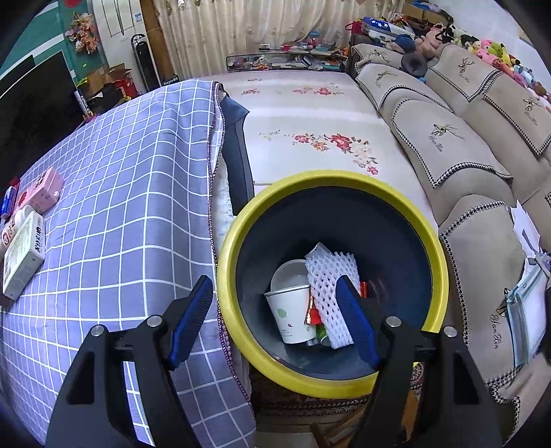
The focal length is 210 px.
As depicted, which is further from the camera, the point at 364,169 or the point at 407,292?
the point at 364,169

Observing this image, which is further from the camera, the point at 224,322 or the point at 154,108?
the point at 154,108

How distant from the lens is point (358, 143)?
3.285 feet

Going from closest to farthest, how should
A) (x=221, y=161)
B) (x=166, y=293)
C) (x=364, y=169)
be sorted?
1. (x=166, y=293)
2. (x=221, y=161)
3. (x=364, y=169)

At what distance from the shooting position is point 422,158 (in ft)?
2.469

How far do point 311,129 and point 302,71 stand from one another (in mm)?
1145

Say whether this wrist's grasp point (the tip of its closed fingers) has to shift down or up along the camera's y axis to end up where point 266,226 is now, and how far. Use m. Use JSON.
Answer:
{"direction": "up", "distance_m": 0.035}

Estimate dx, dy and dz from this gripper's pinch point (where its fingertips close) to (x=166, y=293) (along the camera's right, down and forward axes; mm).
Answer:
(-78, 12, 4)

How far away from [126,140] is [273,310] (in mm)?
324

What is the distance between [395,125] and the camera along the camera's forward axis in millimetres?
953

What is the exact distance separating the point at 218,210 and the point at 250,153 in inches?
31.32

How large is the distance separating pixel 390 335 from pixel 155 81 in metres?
2.578

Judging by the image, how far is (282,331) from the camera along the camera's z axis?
0.939 feet

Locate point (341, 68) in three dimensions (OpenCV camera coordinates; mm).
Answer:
(706, -1639, 1675)

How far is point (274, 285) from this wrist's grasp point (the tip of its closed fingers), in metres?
0.217

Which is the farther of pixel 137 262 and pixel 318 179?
pixel 318 179

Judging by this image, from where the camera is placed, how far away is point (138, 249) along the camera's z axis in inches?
5.54

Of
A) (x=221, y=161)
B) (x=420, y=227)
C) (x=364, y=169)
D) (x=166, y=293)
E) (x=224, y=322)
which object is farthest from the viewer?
(x=364, y=169)

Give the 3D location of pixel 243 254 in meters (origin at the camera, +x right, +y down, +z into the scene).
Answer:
(-0.031, 0.029, 0.212)

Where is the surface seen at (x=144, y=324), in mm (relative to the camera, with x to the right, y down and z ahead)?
(-51, 39, 66)

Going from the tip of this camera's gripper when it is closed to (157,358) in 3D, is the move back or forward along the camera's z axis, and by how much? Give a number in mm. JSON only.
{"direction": "back", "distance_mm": 77}

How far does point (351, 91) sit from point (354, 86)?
0.528ft

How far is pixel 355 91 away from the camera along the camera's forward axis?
4.621 ft

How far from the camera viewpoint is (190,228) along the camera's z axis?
19.7cm

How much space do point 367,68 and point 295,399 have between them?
6.850 feet

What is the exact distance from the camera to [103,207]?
165 mm

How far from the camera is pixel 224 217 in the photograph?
9.75 inches
